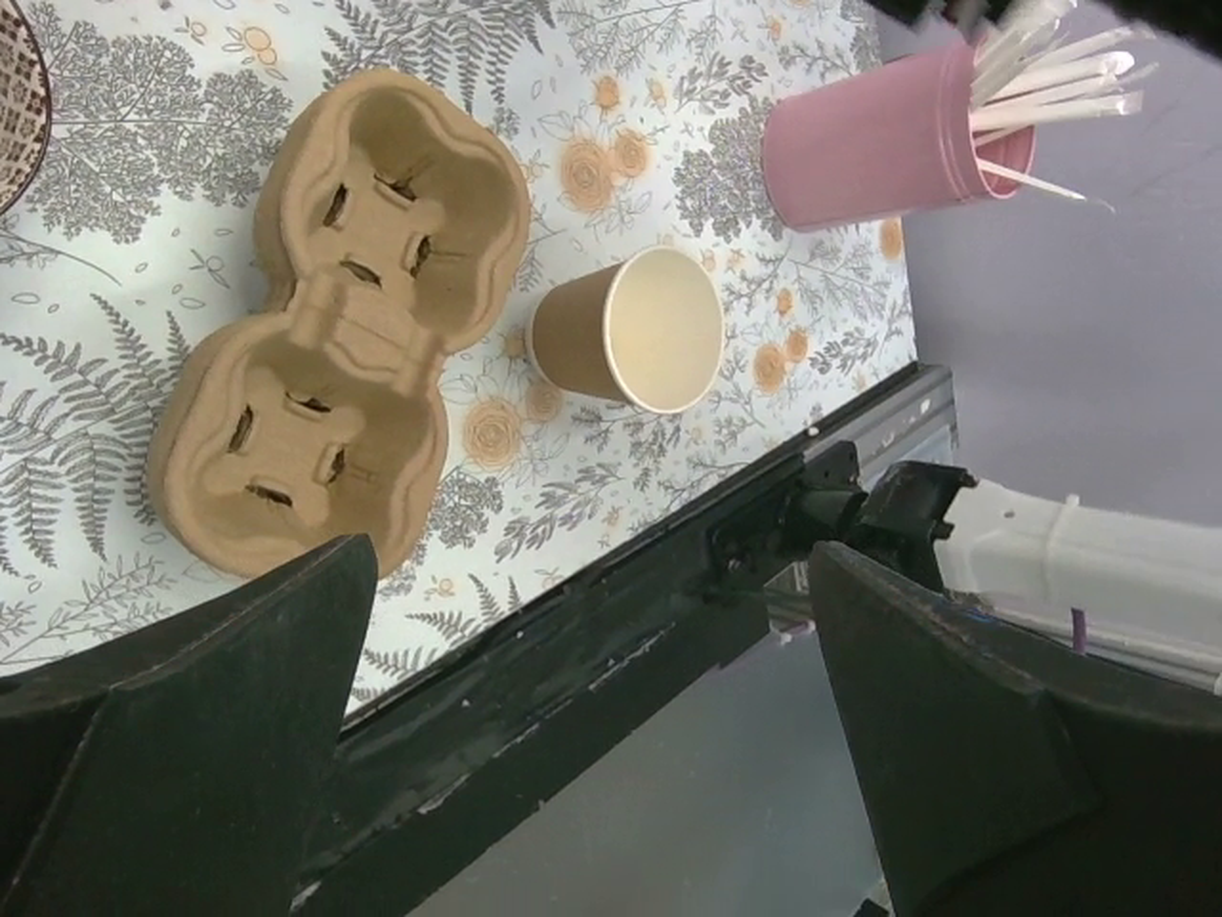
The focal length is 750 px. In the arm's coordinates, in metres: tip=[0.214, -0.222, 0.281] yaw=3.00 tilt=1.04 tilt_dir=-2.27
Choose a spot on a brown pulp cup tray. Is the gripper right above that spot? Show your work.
Brown pulp cup tray: at (298, 438)
Where the gripper would land: (241, 483)
Error right in the image ≈ 0.025 m
Error up in the image ≈ 0.019 m
Image right, in the arm's axes = (cos(yaw), sin(yaw)) = (cos(3.00), sin(3.00)) = (-0.990, 0.141)
Image up, in the arm's axes = (-sin(yaw), cos(yaw)) = (-0.141, -0.990)
Move = error right * image right + error up * image up = 0.025 * (-0.990, 0.141) + 0.019 * (-0.141, -0.990) = (-0.027, -0.015) m
New position = tip + move = (0.214, -0.222) + (-0.027, -0.015) = (0.187, -0.237) m
Distance to move = sqrt((-0.027)^2 + (-0.015)^2) = 0.031 m
Lined up (within 0.02 m)? 0.031 >= 0.02, so no
